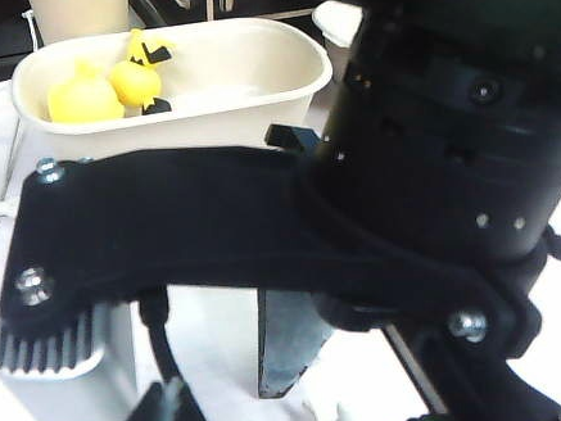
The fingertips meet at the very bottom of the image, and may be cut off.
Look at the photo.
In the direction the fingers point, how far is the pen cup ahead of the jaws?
30.3 cm
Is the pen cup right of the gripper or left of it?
left
